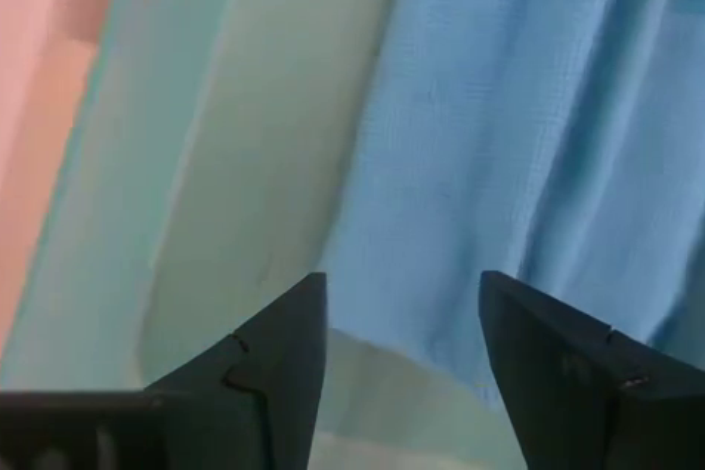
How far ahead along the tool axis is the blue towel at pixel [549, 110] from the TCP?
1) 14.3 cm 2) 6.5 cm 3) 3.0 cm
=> 3
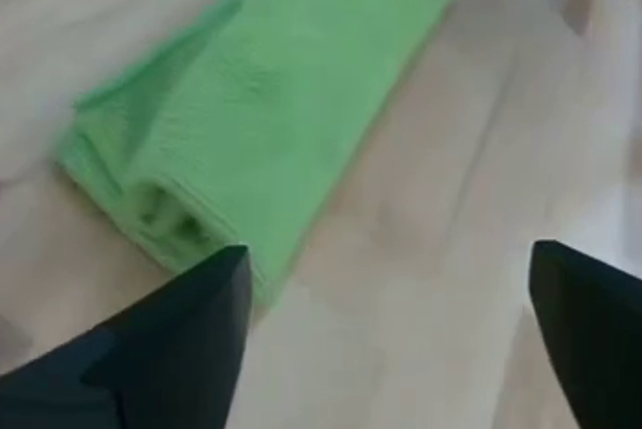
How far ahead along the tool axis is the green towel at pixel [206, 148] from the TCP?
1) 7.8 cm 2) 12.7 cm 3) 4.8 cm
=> 1
